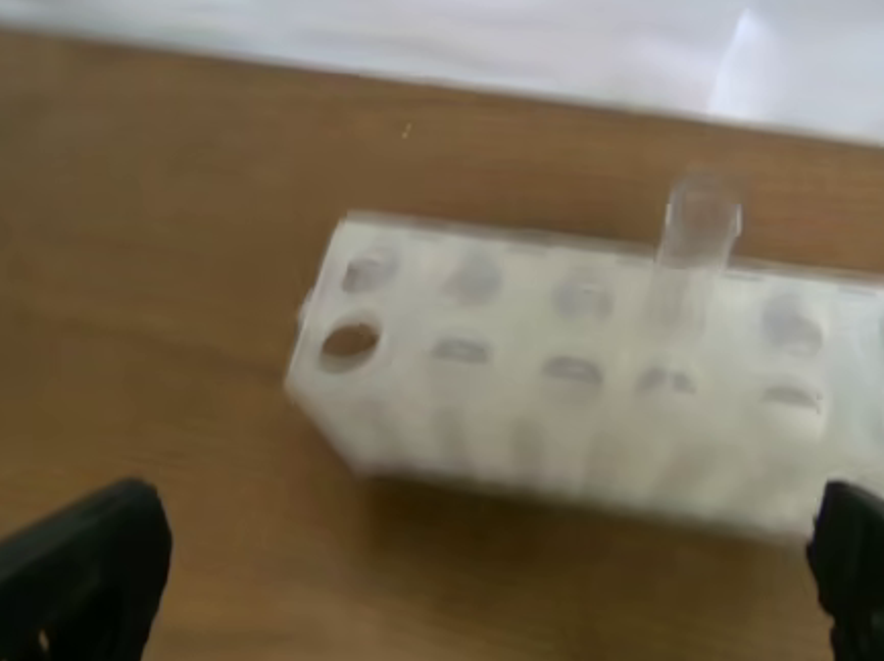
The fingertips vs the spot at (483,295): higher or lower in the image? lower
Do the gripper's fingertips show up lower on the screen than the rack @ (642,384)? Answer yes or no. yes
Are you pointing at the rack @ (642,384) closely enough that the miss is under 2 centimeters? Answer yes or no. no
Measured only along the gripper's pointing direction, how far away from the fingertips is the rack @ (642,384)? 7.4 centimeters
